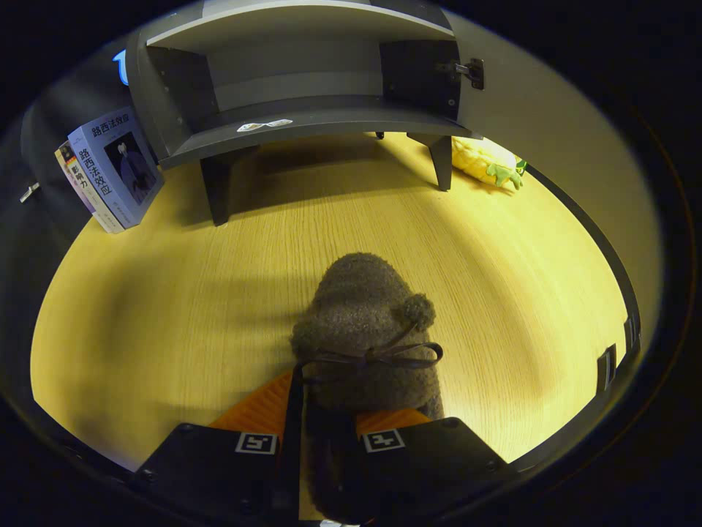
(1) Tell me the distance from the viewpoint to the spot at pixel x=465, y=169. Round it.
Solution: 36 centimeters
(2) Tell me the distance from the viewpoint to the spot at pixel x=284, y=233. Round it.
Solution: 27 centimeters
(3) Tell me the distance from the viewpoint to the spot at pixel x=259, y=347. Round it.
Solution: 18 centimeters
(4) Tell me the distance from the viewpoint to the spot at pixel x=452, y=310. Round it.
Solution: 21 centimeters
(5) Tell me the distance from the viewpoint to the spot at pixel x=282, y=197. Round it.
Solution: 31 centimeters
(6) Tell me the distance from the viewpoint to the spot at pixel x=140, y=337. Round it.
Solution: 17 centimeters
